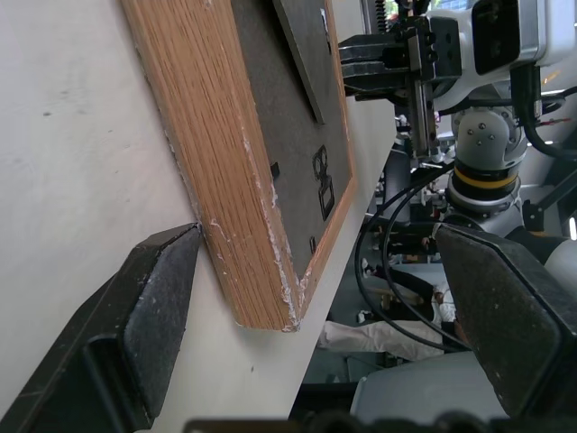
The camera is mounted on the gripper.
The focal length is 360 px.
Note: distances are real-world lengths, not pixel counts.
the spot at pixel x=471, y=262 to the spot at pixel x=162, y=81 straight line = 90 mm
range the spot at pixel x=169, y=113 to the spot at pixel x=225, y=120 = 16 mm
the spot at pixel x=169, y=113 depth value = 95 mm
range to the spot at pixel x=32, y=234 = 71 mm
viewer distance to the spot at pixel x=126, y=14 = 88 mm
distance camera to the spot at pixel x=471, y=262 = 85 mm
